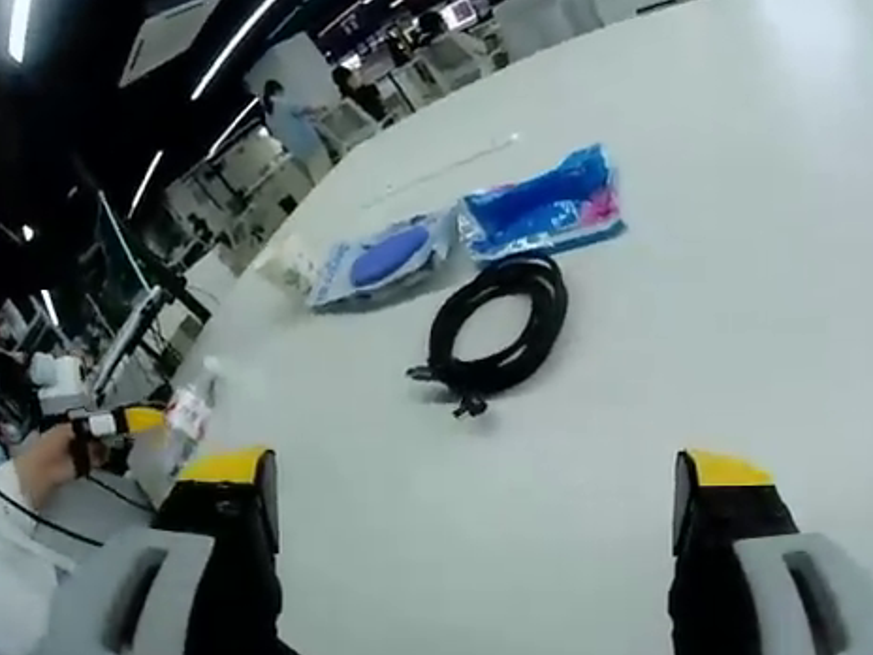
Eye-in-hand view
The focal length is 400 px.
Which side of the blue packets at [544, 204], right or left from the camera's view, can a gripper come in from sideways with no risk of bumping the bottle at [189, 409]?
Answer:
Right
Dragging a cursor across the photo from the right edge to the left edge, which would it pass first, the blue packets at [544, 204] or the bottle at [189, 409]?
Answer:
The blue packets
